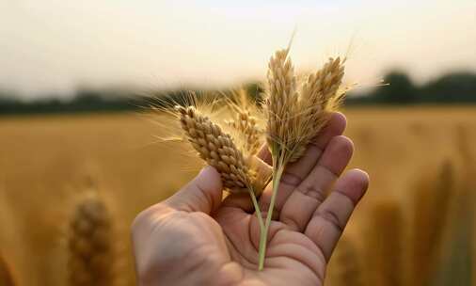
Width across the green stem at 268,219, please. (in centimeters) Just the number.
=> 0.3
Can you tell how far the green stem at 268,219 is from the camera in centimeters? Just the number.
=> 55.3
